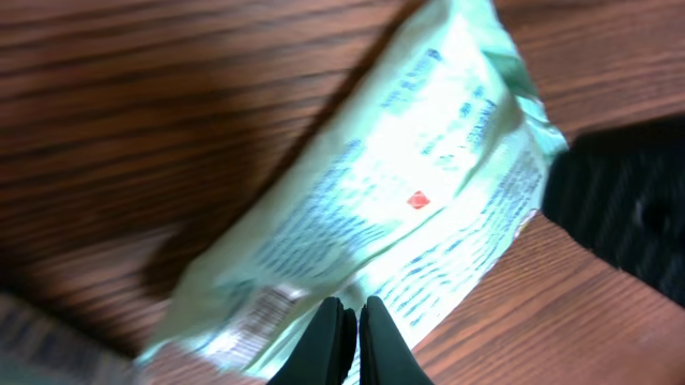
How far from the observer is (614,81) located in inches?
5.32

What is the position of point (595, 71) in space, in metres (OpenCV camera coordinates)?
(0.095, -0.046, 0.130)

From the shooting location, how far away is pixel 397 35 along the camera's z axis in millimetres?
98

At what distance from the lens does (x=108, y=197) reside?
0.291 ft

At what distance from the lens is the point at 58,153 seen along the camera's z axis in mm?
81

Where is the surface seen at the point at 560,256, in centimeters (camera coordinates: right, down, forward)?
(10.3, 3.0, 16.4)

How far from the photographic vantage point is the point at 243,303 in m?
0.101

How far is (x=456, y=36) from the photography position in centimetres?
9.5

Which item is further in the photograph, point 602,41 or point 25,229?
point 602,41

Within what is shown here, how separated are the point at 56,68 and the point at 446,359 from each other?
17.8 centimetres

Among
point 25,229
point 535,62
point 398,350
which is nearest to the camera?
point 398,350

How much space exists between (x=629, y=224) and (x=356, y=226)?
6.1cm

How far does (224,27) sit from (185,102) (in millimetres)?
21

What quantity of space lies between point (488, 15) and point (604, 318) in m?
0.192

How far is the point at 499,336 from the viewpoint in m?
0.171

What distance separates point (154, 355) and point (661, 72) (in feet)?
0.719

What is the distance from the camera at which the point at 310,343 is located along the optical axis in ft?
0.218

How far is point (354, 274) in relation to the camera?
0.102 meters

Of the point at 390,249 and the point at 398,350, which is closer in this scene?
the point at 398,350

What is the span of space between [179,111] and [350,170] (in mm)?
46

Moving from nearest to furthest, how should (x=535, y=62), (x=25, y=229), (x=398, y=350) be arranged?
(x=398, y=350) → (x=25, y=229) → (x=535, y=62)

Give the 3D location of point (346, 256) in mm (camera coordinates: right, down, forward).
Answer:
(1, 18, 101)
